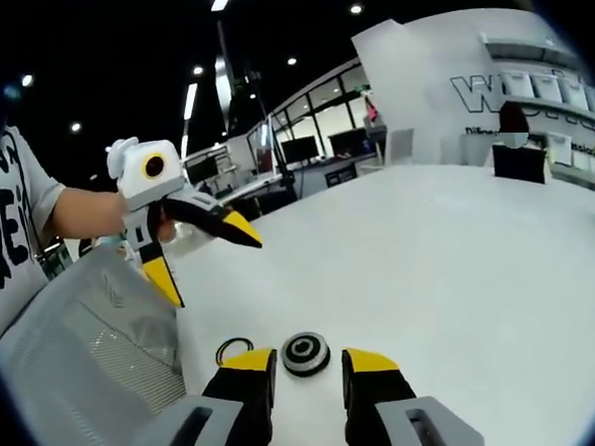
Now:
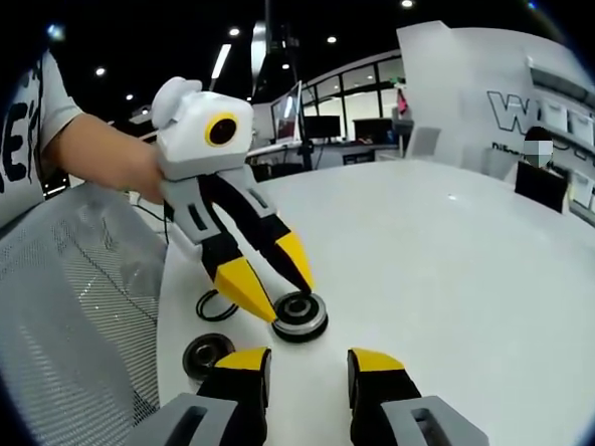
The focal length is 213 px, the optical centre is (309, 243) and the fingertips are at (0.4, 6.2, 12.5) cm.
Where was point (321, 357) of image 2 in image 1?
[325, 387]
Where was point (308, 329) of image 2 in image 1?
[312, 365]
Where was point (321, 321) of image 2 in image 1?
[323, 356]
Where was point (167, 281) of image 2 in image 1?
[183, 336]
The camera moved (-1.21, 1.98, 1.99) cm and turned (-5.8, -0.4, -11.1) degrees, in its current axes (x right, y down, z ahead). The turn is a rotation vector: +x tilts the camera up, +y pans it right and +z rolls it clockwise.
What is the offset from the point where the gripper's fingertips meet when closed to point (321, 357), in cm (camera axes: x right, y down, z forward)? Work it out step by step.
Match in image 1: (325, 387)
Lens distortion: too large to triangulate
Estimated depth: about 13.3 cm
Right of the camera: about 0.8 cm
Down from the camera: about 7.9 cm
Offset = (right, down, depth) - fingertips = (0.8, 7.9, 13.3) - (0.4, 6.2, 12.5) = (0.4, 1.7, 0.8) cm
Between the fingers? maybe
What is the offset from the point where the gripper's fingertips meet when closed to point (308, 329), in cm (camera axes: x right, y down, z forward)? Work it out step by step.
Match in image 1: (312, 365)
Lens distortion: too large to triangulate
Estimated depth: about 13.7 cm
Right of the camera: about -0.1 cm
Down from the camera: about 5.9 cm
Offset = (right, down, depth) - fingertips = (-0.1, 5.9, 13.7) - (0.4, 6.2, 12.5) = (-0.5, -0.3, 1.2) cm
Between the fingers? maybe
